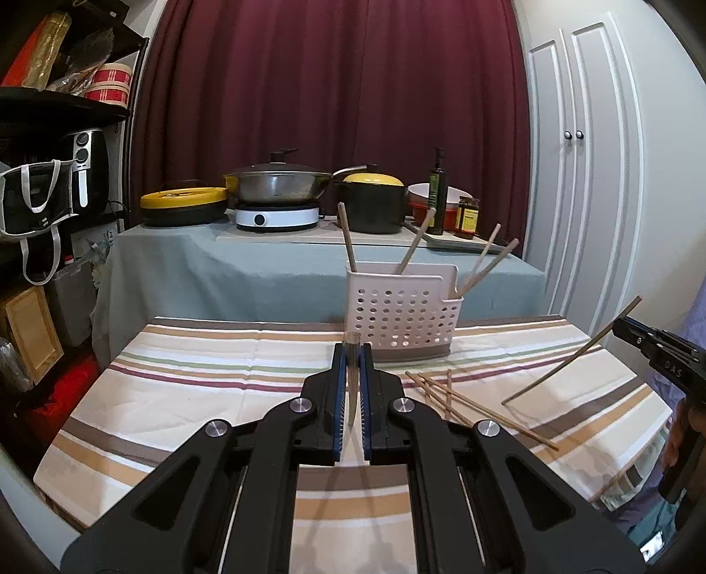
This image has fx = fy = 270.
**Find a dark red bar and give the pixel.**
I don't see any dark red bar in this image.

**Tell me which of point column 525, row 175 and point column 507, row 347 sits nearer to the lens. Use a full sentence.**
Measured from the camera, the closer of point column 525, row 175 and point column 507, row 347 is point column 507, row 347.

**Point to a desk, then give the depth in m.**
column 198, row 379, 0.333 meters

